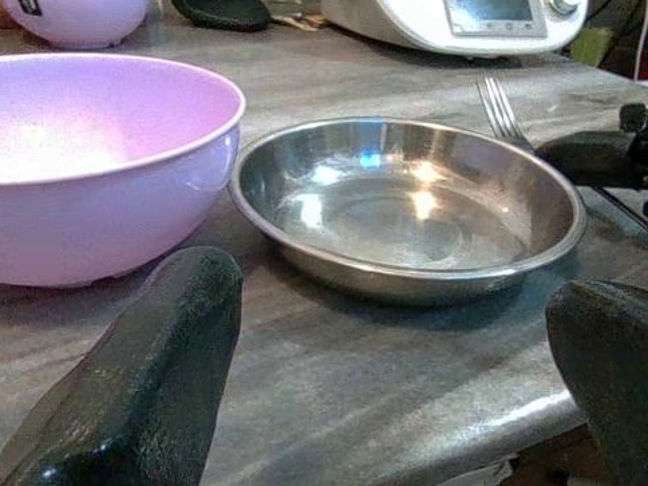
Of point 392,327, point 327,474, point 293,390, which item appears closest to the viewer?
point 327,474

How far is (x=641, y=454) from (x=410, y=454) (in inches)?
3.71

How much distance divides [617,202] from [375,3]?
34.0 centimetres

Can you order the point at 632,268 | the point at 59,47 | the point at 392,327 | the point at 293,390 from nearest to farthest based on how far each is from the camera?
1. the point at 293,390
2. the point at 392,327
3. the point at 632,268
4. the point at 59,47

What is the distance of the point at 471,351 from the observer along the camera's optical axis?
195 mm

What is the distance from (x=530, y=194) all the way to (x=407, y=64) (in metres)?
0.320

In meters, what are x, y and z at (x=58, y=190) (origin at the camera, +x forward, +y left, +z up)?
(0.161, 0.075, 0.015)

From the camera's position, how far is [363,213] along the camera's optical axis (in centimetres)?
27.1

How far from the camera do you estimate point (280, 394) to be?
0.575ft

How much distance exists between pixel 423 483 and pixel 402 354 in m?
0.046

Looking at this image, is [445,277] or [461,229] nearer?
[445,277]

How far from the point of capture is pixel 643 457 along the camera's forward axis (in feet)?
0.237

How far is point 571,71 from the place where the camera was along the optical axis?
561mm

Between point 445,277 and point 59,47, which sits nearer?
point 445,277

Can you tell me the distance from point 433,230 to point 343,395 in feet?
0.370

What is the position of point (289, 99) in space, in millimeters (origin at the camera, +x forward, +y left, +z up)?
(434, 26, 112)

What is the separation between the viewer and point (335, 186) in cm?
28.2

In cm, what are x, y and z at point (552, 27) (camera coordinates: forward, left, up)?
(56.6, -24.3, 22.9)

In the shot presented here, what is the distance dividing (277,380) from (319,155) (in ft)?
0.459

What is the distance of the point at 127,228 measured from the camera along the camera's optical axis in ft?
0.604

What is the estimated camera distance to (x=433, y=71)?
0.531 metres

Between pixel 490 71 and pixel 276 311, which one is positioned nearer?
pixel 276 311

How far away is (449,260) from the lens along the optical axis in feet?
0.798
